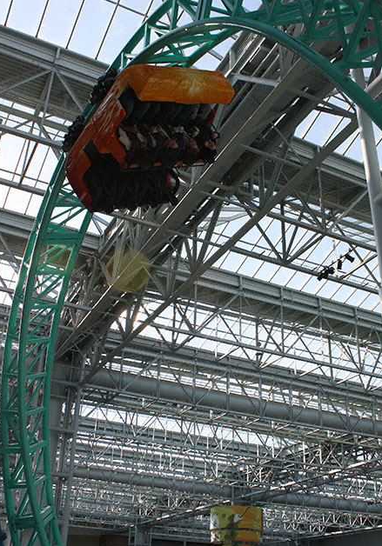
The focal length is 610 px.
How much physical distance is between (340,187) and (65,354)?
48.3ft

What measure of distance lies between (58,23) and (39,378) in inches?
440

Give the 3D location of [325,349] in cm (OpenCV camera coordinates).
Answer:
(714, 408, 3223)

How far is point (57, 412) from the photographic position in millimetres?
25937

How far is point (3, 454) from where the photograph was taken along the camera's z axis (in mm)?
16154

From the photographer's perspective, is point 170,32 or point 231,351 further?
point 231,351

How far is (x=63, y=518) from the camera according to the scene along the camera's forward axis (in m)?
23.5

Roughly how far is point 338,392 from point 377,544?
40.5 metres

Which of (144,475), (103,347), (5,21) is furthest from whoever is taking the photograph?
(144,475)

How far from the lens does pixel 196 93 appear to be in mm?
9910

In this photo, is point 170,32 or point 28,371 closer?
point 170,32

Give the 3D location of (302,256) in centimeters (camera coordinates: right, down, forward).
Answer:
(463, -67, 2530)

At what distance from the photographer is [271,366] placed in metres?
30.1

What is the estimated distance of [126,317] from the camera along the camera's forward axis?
2208 cm

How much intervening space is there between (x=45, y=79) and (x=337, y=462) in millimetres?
32275

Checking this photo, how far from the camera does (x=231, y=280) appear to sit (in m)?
25.3

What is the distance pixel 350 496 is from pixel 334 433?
20.4 meters

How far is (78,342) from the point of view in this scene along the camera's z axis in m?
25.3

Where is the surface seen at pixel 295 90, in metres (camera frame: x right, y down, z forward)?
(2.09, -3.65, 12.15)

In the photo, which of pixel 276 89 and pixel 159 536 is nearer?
pixel 276 89

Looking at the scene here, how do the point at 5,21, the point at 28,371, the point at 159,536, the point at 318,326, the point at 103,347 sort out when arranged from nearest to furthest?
the point at 5,21 → the point at 28,371 → the point at 103,347 → the point at 318,326 → the point at 159,536

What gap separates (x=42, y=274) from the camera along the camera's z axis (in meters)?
18.0

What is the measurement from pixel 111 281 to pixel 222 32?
10417 millimetres
